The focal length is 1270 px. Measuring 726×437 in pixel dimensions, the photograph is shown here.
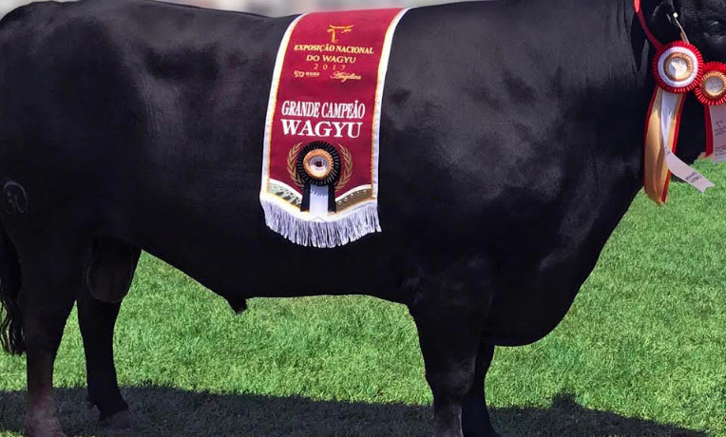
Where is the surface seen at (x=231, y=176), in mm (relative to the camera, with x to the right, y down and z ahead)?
(-530, -170, 5126)

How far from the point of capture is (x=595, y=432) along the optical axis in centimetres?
581

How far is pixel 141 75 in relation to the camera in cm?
527

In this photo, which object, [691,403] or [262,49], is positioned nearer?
[262,49]

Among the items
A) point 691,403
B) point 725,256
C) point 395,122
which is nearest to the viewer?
point 395,122

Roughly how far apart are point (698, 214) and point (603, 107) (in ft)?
22.7

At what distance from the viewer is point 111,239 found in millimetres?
5669

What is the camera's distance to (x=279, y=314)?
808cm

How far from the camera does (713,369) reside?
6829 millimetres

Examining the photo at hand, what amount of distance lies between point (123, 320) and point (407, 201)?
3589 mm

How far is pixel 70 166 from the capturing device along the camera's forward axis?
5.34 metres

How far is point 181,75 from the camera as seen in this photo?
5.24 meters

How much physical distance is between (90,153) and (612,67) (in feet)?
7.11

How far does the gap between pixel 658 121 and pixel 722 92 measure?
27 cm

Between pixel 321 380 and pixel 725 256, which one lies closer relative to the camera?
pixel 321 380

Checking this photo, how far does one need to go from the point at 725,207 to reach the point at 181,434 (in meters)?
7.50

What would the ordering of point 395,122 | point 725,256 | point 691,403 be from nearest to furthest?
1. point 395,122
2. point 691,403
3. point 725,256

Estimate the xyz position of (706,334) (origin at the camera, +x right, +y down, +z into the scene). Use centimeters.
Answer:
(207, 70, 759)

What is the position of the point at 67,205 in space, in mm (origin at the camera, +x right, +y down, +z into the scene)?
(-1250, -54, 5407)

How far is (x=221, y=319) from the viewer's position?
790cm

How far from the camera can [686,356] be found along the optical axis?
23.3ft

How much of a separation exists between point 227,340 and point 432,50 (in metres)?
2.99

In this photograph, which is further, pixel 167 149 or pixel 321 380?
pixel 321 380
